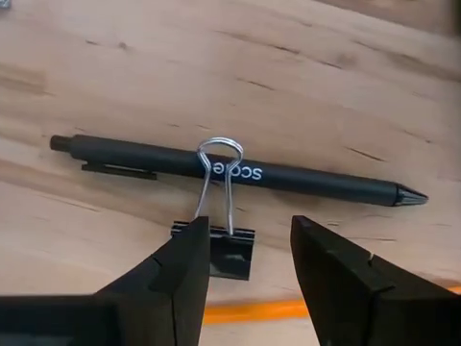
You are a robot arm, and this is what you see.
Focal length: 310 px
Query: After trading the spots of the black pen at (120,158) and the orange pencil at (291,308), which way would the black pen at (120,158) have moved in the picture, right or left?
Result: right
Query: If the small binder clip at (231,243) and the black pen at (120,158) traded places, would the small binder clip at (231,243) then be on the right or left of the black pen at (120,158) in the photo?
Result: left
